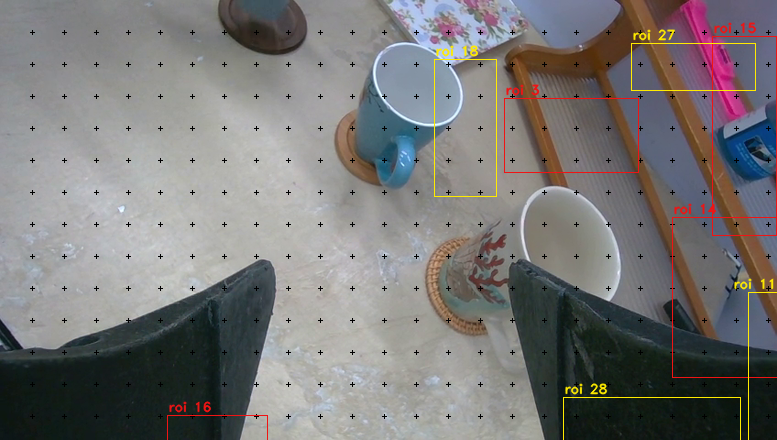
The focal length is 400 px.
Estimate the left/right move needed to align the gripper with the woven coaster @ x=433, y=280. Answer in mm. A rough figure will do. 39mm to the right
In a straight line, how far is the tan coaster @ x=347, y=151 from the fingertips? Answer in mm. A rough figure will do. 271mm
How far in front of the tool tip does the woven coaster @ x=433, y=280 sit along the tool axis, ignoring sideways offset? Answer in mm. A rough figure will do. 122mm
